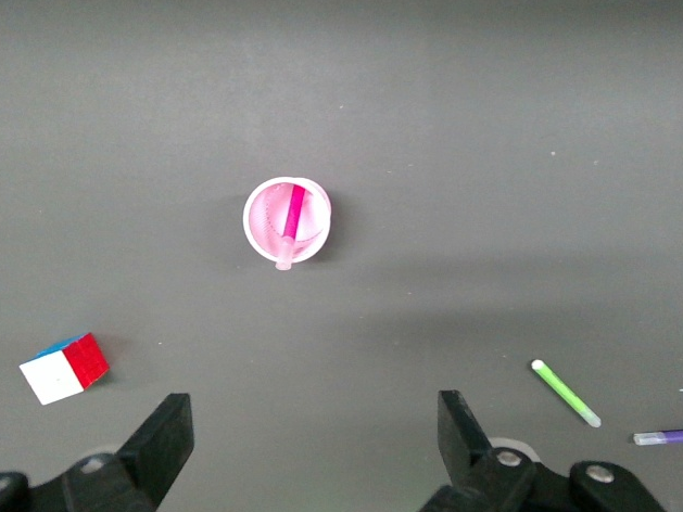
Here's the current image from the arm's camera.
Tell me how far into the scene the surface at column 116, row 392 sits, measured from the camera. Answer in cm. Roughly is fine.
Approx. 60 cm.
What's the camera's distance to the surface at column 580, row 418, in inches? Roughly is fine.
Approx. 23 in.
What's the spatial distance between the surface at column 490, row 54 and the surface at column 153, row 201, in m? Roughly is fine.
Approx. 0.45 m.
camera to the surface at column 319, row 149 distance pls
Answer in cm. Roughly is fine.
Approx. 52 cm.
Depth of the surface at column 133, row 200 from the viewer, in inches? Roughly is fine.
Approx. 21 in.
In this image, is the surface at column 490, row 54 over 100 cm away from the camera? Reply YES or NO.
NO.
